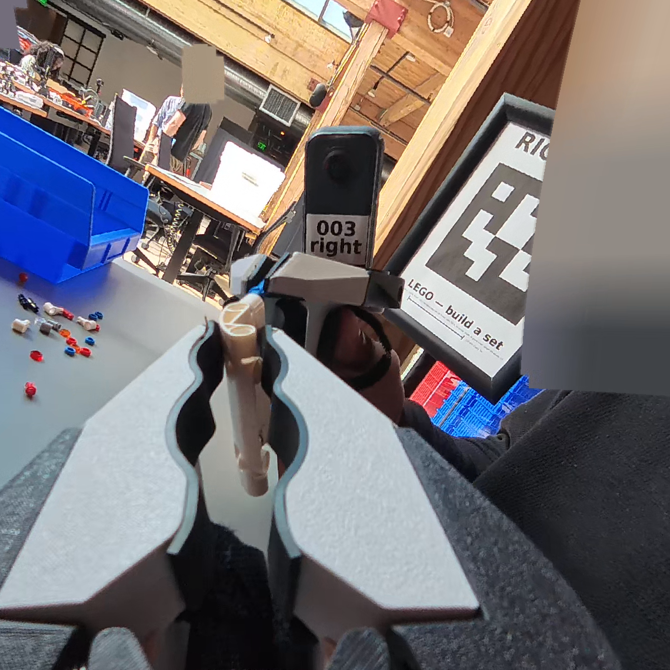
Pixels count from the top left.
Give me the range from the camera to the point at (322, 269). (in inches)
7.4
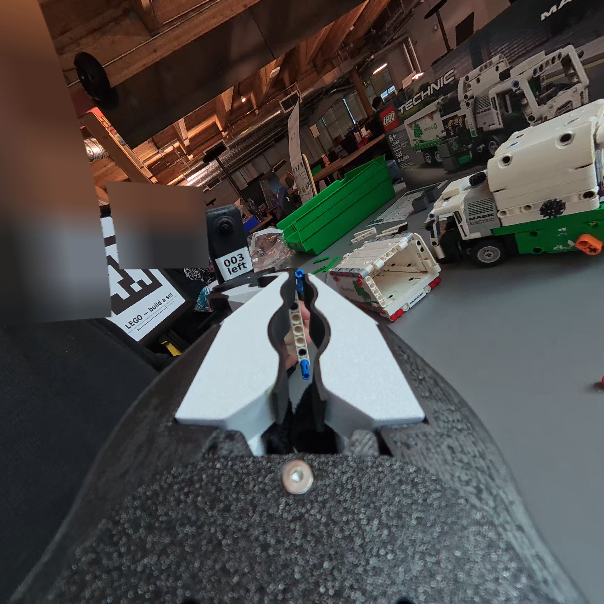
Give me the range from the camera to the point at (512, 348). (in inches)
7.0
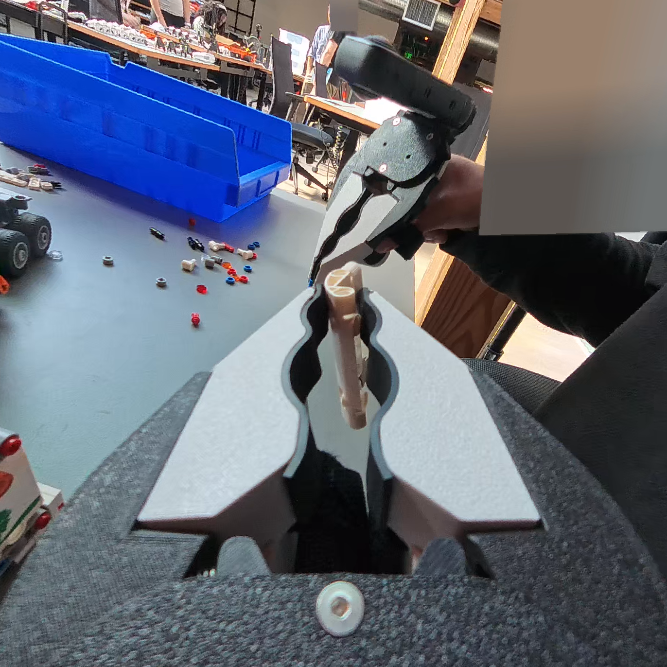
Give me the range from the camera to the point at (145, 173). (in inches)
17.3
